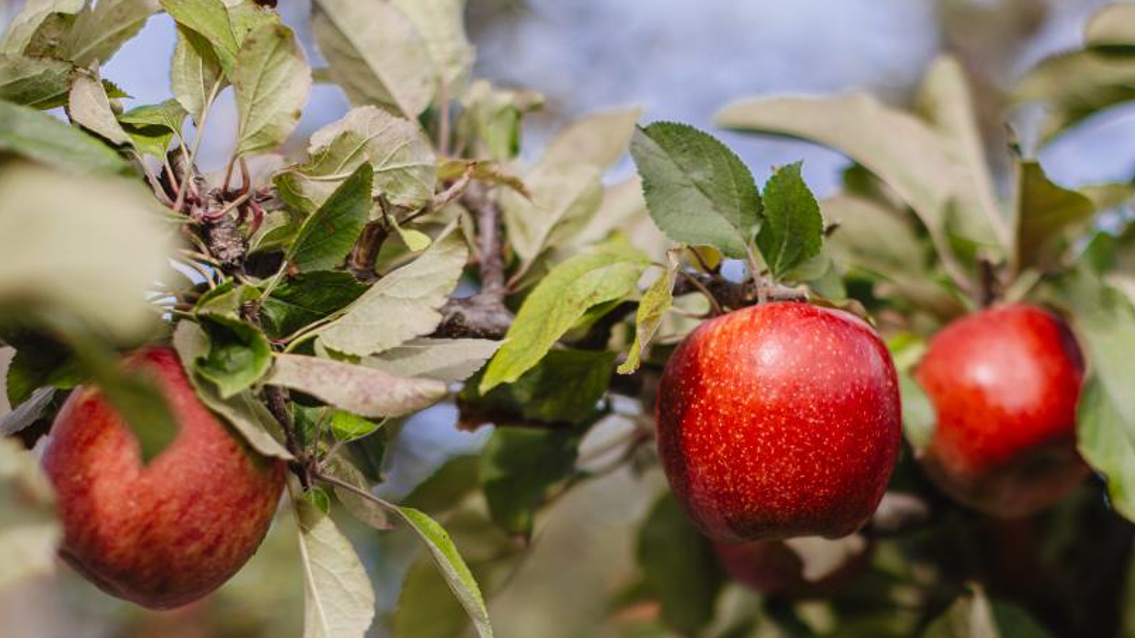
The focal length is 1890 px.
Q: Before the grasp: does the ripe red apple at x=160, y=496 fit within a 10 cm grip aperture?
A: yes
